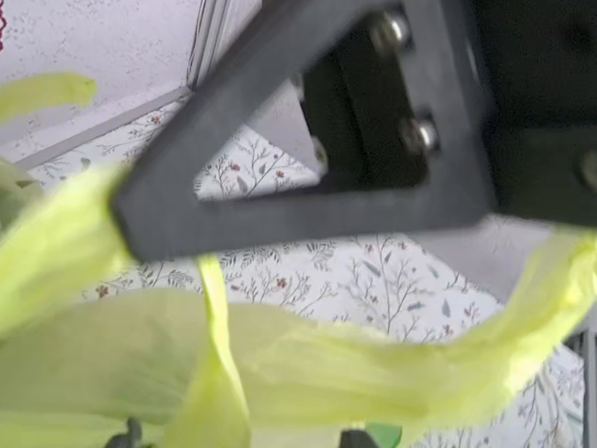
Quick one: depth of the surface at (418, 24)? Give it in centimetres. Roughly 8.8 cm
Work out how far the surface at (594, 186) is from the camera's viewpoint. Give it in centimetres. Roughly 8.7 cm
How much distance separates the camera from the surface at (385, 226)? Give it in centimetres. Roughly 9.5 cm
Distance of the surface at (411, 172) from the lens? Give it in centimetres. Roughly 10.0 cm
Please tell me the depth of the surface at (320, 48) as seen from the camera. Give it in centimetres. Roughly 8.2 cm
I need to know: is the surface at (472, 73) over 5 cm from the camera? Return a boolean. True
